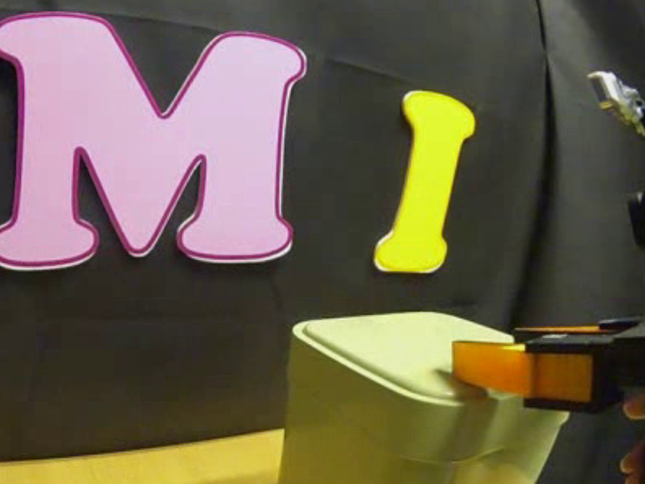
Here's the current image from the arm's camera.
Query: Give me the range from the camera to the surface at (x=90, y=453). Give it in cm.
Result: 55.7 cm
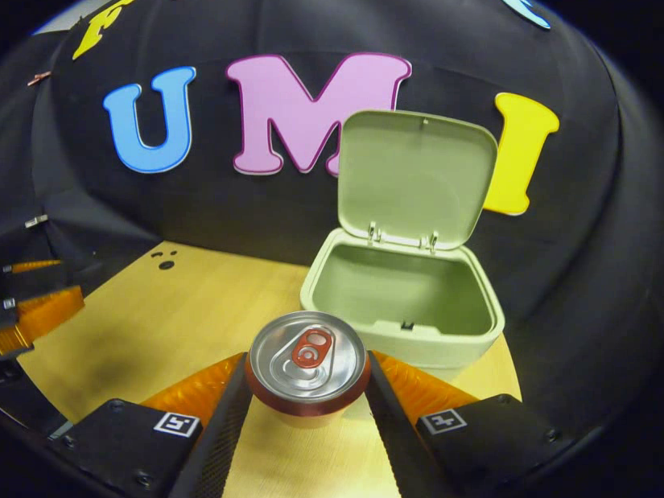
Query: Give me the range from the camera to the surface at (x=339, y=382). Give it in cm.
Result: 10.1 cm
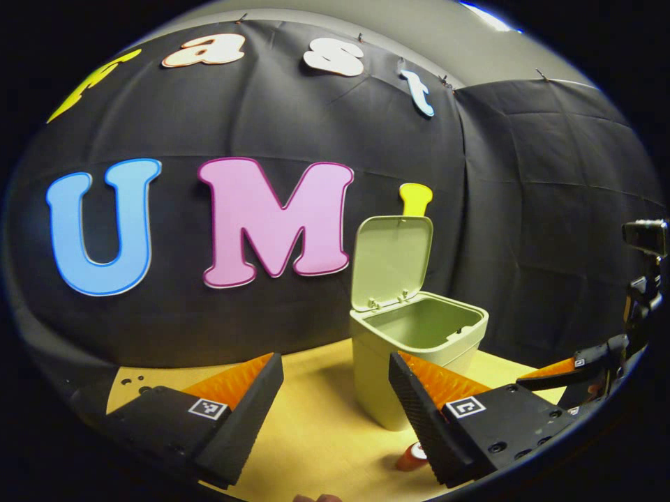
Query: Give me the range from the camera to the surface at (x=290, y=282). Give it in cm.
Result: 51.9 cm
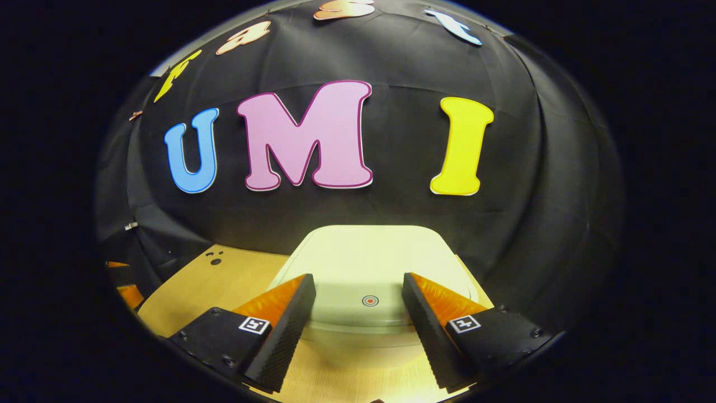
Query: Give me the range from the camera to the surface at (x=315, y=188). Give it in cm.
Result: 44.0 cm
